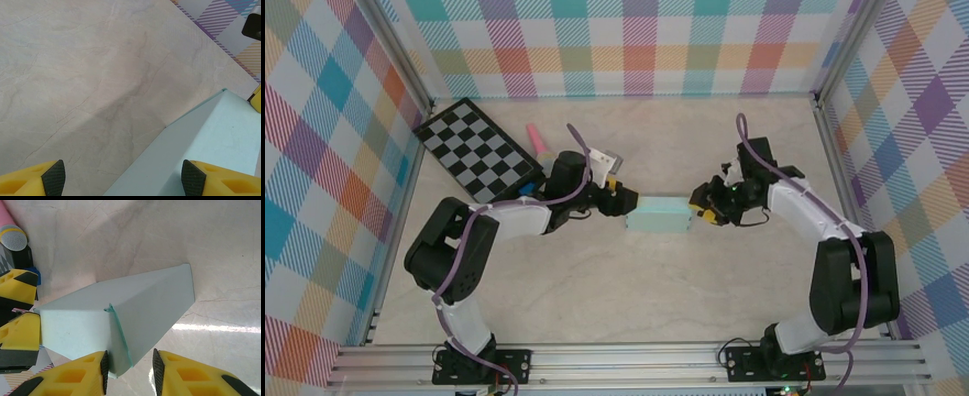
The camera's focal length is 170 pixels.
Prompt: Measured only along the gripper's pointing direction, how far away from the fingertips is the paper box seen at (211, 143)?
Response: It's 26 mm.

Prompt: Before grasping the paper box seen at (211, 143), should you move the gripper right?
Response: yep

